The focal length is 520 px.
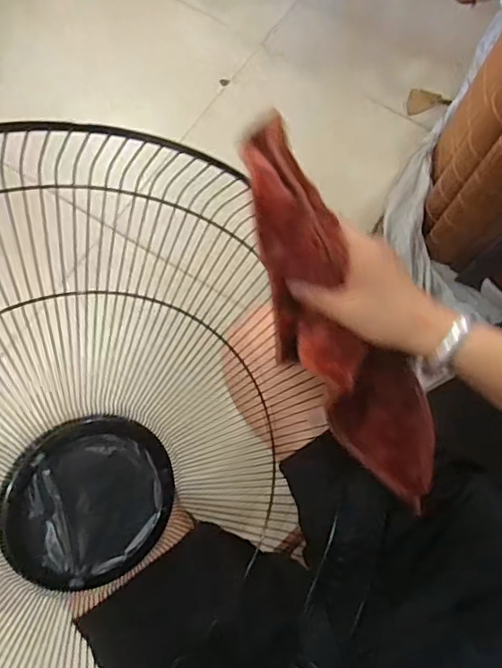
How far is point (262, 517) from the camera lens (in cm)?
45.5

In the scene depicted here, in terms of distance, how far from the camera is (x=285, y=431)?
462mm

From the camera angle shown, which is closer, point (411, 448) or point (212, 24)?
point (411, 448)

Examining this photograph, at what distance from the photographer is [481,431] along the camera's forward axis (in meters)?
0.629

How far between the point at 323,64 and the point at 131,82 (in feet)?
1.479

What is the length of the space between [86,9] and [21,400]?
4.115ft

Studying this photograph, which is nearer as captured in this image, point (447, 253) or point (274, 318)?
point (274, 318)

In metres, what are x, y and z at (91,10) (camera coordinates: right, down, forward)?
(-0.383, -0.780, 1.258)

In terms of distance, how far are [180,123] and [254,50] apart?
0.835 ft

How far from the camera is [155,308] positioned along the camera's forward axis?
387 mm

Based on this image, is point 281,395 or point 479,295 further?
point 479,295

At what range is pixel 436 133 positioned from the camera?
1.141 meters

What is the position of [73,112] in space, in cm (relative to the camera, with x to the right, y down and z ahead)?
(-40.8, -50.8, 119.7)

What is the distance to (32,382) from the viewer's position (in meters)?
0.354

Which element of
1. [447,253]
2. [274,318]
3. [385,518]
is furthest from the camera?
[447,253]

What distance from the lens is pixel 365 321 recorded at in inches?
15.31

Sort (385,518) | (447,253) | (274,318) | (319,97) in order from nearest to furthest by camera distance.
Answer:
1. (274,318)
2. (385,518)
3. (447,253)
4. (319,97)

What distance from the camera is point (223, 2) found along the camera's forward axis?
1283 mm

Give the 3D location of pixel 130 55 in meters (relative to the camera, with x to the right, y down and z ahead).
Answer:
(-0.286, -0.659, 1.238)

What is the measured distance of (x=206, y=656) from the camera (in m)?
0.457

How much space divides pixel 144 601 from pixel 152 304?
287 mm

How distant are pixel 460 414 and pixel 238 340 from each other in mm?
352
